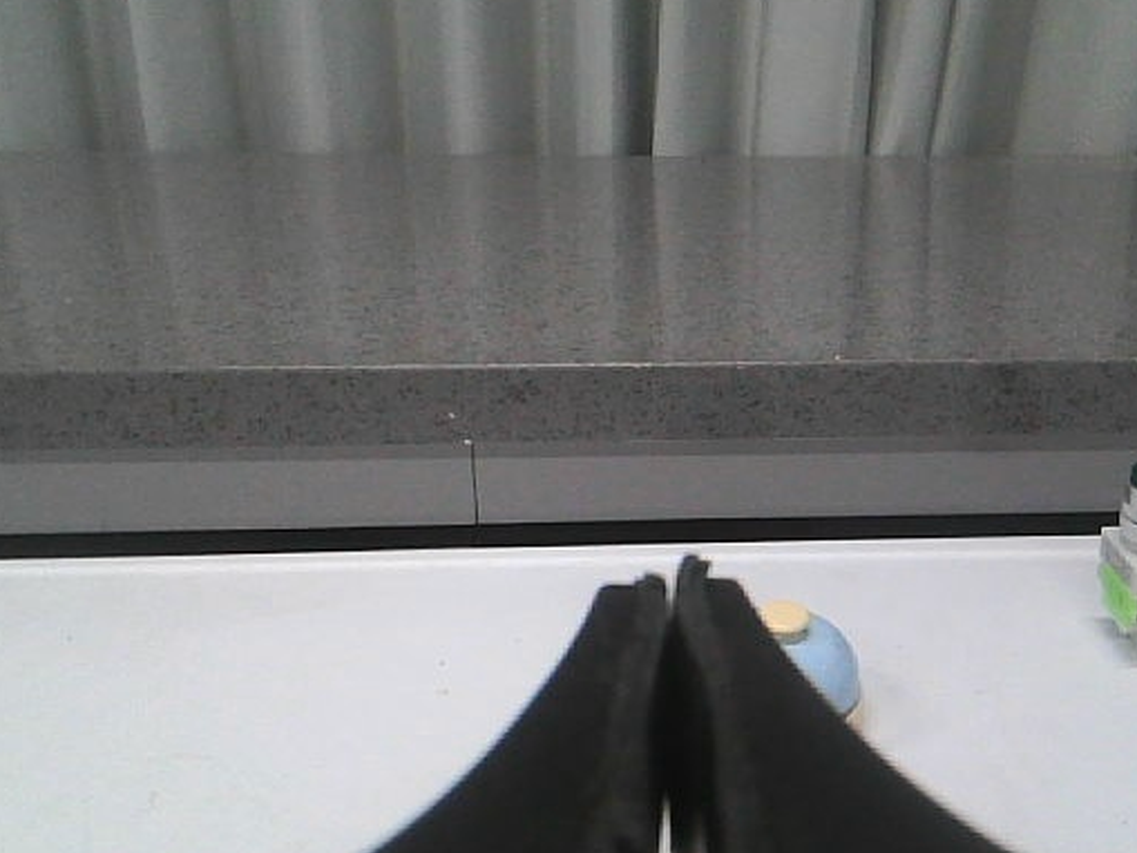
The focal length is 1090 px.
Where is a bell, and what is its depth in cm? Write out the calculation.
Pixel: (820, 657)
Edges: (777, 601), (861, 697)
Apparent size = √((861 − 777)² + (697 − 601)²) = 128 px
Physical size ≈ 4.6 cm
Distance = focal length × physical size / apparent size = 1090 × 4.6 / 128 = 39.2 cm
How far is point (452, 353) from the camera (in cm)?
52.0
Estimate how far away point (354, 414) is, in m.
0.51
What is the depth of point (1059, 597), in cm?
50.1
